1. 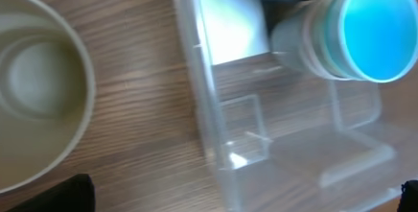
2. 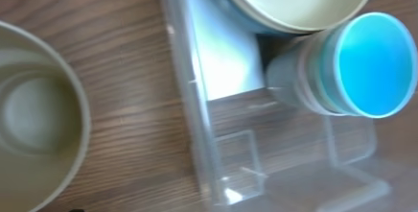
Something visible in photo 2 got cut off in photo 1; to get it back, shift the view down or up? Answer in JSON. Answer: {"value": "up"}
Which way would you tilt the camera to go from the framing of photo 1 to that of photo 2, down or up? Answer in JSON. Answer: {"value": "up"}
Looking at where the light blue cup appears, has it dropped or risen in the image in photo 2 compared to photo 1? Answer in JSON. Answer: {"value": "dropped"}
